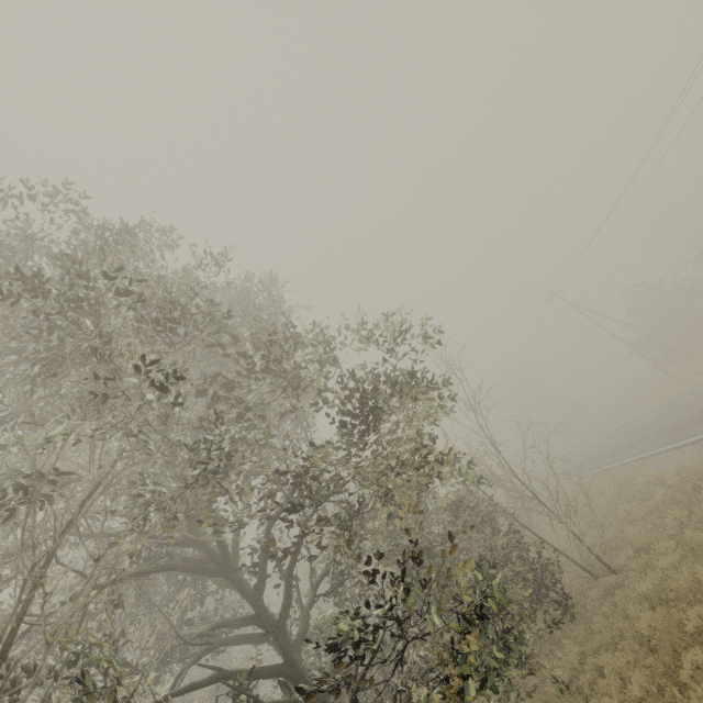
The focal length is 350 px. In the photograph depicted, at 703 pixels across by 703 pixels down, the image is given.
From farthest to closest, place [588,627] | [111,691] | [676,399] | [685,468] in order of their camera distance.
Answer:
1. [676,399]
2. [685,468]
3. [588,627]
4. [111,691]

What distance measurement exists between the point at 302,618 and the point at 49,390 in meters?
6.78

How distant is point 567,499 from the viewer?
38.8 feet

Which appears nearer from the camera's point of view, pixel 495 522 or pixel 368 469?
pixel 368 469

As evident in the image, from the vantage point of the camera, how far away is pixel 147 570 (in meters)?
6.91

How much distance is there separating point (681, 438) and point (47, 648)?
21813mm

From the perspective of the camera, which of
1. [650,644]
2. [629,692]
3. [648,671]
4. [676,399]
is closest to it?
[648,671]

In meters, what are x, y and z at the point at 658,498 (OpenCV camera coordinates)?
(10.59, 5.06, 12.12)

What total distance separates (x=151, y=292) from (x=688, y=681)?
1078 centimetres

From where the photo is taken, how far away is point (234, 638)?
7.45 metres

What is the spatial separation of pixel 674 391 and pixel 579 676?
25.0m

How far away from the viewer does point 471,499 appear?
1239 cm

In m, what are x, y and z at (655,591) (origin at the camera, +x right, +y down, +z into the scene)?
(7.14, 5.64, 8.26)

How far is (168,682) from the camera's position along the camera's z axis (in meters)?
5.06

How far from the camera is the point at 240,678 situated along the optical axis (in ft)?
20.4

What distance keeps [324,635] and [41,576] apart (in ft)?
26.3

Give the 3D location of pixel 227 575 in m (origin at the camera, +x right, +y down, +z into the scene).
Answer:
(-2.67, 4.82, 7.59)

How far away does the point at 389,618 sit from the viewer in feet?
14.1

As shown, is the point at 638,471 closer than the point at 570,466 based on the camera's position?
Yes

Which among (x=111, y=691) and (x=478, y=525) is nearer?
(x=111, y=691)

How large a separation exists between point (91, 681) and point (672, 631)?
31.7 feet
